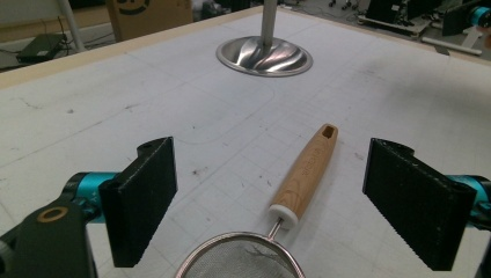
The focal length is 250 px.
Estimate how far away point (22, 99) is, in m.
0.26
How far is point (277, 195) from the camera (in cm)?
17.0
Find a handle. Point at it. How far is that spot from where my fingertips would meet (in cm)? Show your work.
Where the fingertips would meet: pixel (267, 155), depth ≈ 11.4 cm
Handle: pixel (291, 202), depth ≈ 16.2 cm
Ahead = object depth − fingertip depth = 16.2 − 11.4 = 4.8 cm
Right of the fingertips ≈ 2.0 cm
Down from the fingertips ≈ 3.3 cm
Distance = √(ahead² + right² + down²) = √(4.8² + 2.0² + 3.3²) = 6.2 cm
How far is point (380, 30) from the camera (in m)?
2.93
